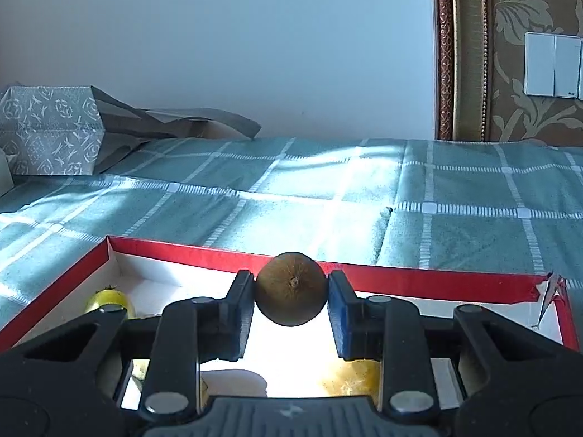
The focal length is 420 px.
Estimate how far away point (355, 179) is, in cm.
43.6
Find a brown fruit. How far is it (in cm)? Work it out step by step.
Position in the image: (292, 283)
Edge pixels: (261, 270), (321, 310)
Apparent size = sqrt((321 - 261)**2 + (310 - 270)**2) = 72 px
True size ~ 2.3 cm
Distance from the camera = focal length * true size / apparent size = 420 * 2.3 / 72 = 13.4 cm
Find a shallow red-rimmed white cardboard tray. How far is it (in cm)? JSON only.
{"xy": [155, 273], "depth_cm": 29.1}
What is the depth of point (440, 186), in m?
0.401
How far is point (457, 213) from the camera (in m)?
0.350
